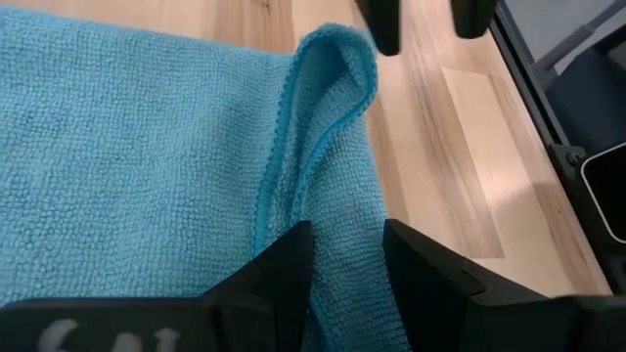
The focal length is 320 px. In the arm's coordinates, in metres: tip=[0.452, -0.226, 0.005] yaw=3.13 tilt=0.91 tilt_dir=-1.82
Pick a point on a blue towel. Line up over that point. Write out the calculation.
Blue towel: pixel (183, 141)
Going straight down, the gripper lands at: (345, 234)
Gap right in the image ≈ -0.058 m
Gap up in the image ≈ 0.025 m
Image right, in the arm's axes = (cos(yaw), sin(yaw)) = (cos(3.13), sin(3.13)) = (-1.000, 0.012)
Image up, in the arm's axes = (-sin(yaw), cos(yaw)) = (-0.012, -1.000)
Move = gap right × image right + gap up × image up = -0.058 × (-1.000, 0.012) + 0.025 × (-0.012, -1.000) = (0.058, -0.026) m
Goal = tip + move = (0.452, -0.226) + (0.058, -0.026) = (0.510, -0.252) m
Distance to move = √(0.058² + (-0.026)²) = 0.064 m
Lined up to begin with (within 0.02 m)? 0.064 ≥ 0.02, so no
